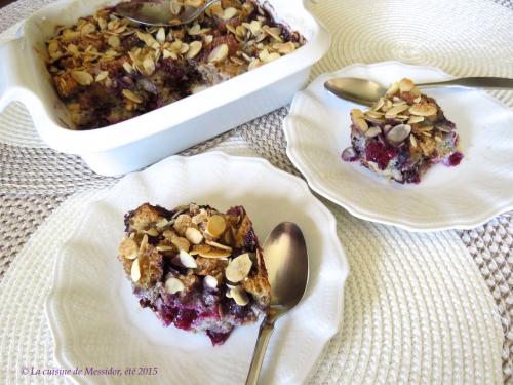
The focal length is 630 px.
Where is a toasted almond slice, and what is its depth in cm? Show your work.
Location: (210, 252)
Opposite edges: (193, 249), (230, 254)
Span in the image = √((230 − 193)² + (254 − 249)²) = 37 px
Real span ≈ 2.2 cm
Distance = focal length × real span / span in the image = 630 × 2.2 / 37 = 37.5 cm
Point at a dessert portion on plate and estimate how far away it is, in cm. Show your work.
Location: (196, 267)
Opposite edges: (125, 225), (265, 308)
Span in the image = √((265 − 125)² + (308 − 225)²) = 163 px
Real span ≈ 9.7 cm
Distance = focal length × real span / span in the image = 630 × 9.7 / 163 = 37.5 cm
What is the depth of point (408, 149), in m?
0.45
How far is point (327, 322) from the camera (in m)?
0.36
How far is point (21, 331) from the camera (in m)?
0.39
